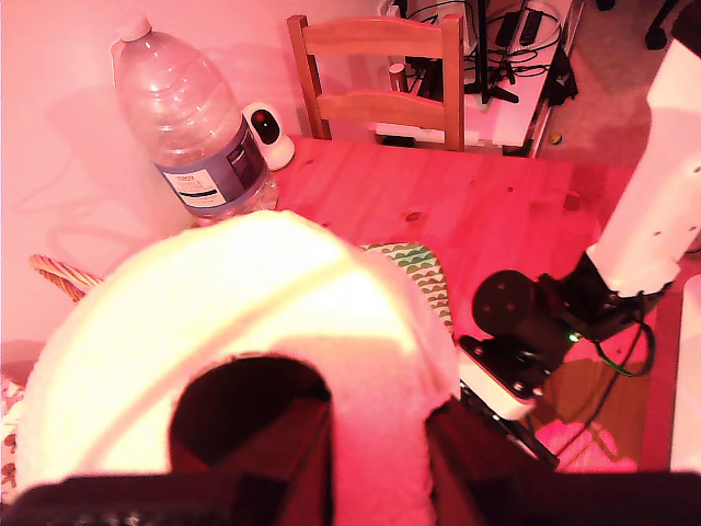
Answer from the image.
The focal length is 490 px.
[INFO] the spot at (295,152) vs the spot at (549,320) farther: The spot at (295,152)
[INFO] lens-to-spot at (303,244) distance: 10.6 centimeters
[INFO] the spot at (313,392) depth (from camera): 11.0 centimeters
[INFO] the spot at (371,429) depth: 9.6 centimeters
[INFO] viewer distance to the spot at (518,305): 43.3 centimeters
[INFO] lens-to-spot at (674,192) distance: 34.8 centimeters
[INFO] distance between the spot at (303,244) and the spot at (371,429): 4.0 centimeters
